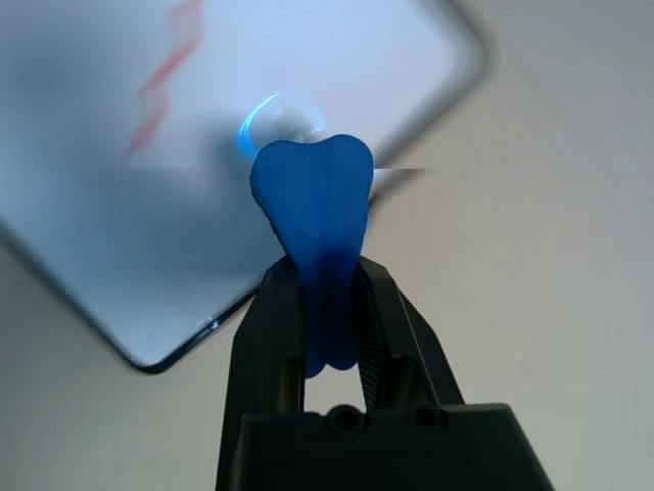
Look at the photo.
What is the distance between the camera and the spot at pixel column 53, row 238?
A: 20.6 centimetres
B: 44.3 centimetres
A
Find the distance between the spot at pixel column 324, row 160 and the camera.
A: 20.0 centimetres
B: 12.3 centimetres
B
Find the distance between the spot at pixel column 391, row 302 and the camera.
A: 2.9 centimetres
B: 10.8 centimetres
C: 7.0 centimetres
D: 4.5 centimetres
B
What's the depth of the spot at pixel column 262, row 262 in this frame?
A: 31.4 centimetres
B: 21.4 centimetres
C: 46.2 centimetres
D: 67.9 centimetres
B
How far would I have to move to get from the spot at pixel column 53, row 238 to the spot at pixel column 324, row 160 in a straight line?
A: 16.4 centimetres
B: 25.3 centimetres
A
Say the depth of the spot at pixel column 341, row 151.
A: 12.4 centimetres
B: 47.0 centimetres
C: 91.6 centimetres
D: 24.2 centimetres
A
